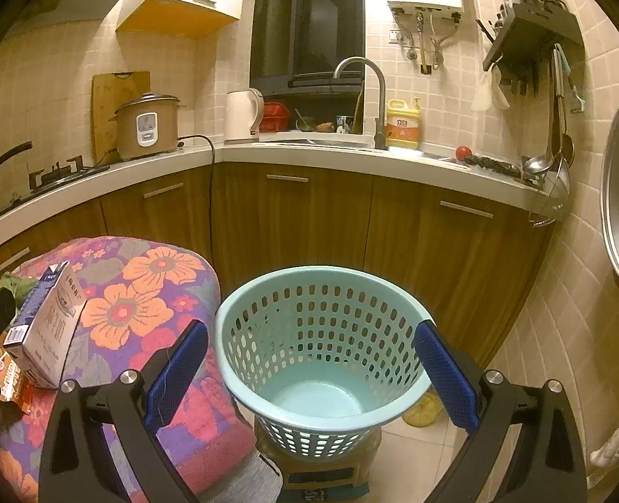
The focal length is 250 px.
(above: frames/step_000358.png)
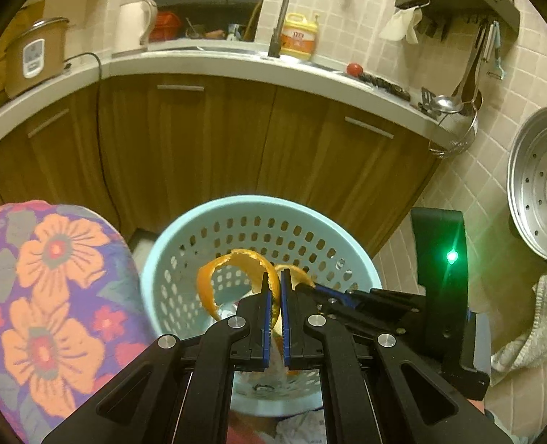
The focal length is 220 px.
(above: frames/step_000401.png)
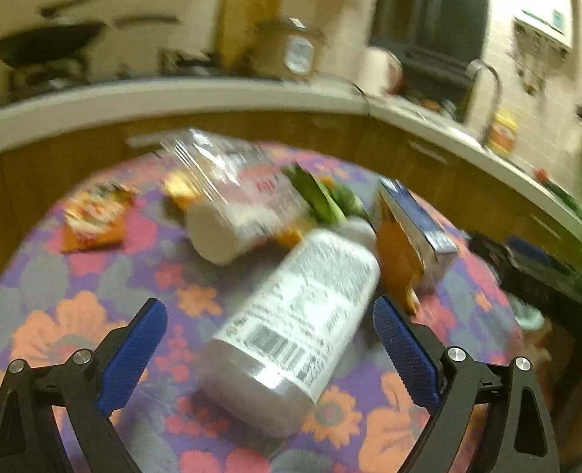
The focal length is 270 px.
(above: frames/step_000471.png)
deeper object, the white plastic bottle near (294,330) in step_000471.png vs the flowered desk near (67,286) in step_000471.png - The flowered desk
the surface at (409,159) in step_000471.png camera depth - 858 millimetres
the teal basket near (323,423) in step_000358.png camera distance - 169 millimetres
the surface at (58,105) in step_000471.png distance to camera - 229 millimetres
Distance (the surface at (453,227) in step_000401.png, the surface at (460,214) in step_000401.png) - 7 millimetres
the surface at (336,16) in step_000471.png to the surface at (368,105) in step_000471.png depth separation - 200 millimetres
